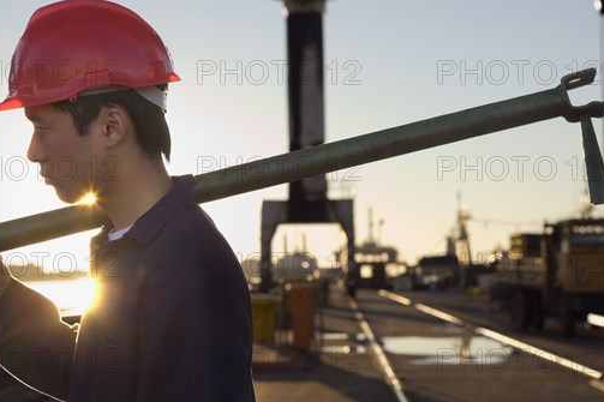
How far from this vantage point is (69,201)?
6.98 feet

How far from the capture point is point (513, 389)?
18206 millimetres

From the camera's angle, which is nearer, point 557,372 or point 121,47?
point 121,47

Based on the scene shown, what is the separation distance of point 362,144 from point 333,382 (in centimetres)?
1811

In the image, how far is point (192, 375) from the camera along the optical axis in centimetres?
189

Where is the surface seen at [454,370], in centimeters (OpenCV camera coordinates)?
(258, 287, 2168)

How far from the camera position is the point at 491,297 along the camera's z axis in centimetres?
5814

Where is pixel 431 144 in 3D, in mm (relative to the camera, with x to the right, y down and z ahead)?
(211, -92, 2086)

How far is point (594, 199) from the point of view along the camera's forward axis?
80.2 inches

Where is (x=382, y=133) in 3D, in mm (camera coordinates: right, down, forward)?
(132, -110, 2096)

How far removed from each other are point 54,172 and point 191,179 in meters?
0.23

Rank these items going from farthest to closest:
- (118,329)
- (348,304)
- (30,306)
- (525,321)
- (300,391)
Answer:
(348,304) → (525,321) → (300,391) → (30,306) → (118,329)

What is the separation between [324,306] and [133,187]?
194 ft

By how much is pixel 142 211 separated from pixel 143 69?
24 centimetres

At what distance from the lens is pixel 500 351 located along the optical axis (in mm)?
26196

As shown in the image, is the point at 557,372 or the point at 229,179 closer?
the point at 229,179

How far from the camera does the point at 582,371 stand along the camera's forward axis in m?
20.7

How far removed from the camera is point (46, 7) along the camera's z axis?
7.05 ft

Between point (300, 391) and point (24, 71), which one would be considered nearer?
point (24, 71)

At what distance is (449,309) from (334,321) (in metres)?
12.5

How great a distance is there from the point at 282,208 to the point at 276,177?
44886 mm

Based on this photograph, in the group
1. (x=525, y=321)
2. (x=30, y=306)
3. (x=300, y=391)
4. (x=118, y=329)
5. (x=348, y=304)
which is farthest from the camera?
(x=348, y=304)

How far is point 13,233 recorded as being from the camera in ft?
7.61
